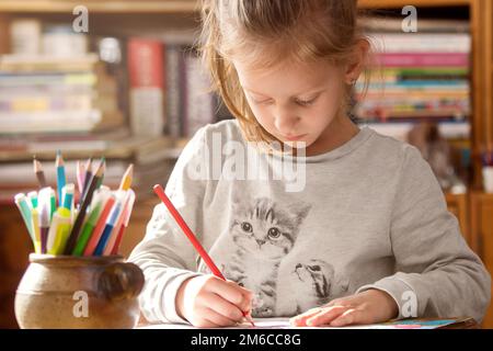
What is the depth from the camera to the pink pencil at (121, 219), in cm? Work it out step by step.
Edges: (133, 190), (108, 255)
Physical size parallel to the image plane ~ 5.9 cm
Apparent size = sqrt((133 - 108)**2 + (255 - 190)**2) = 70 px
Focal length ~ 1370 px
Distance = focal length * physical size / apparent size = 1370 * 5.9 / 70 = 115.5 cm
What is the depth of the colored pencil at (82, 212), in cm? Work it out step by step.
Edges: (103, 159), (64, 254)
Physical size parallel to the image plane ~ 8.7 cm
Apparent size = sqrt((103 - 64)**2 + (254 - 159)**2) = 103 px
Distance = focal length * physical size / apparent size = 1370 * 8.7 / 103 = 115.7 cm
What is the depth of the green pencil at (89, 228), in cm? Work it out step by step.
Edges: (98, 202), (77, 255)
Physical size parallel to the image plane ~ 4.8 cm
Apparent size = sqrt((98 - 77)**2 + (255 - 202)**2) = 57 px
Distance = focal length * physical size / apparent size = 1370 * 4.8 / 57 = 115.4 cm
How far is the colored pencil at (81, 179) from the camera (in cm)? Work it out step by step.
Edges: (80, 161), (79, 198)
Physical size parallel to the image plane ~ 3.3 cm
Apparent size = sqrt((80 - 79)**2 + (198 - 161)**2) = 37 px
Distance = focal length * physical size / apparent size = 1370 * 3.3 / 37 = 122.2 cm
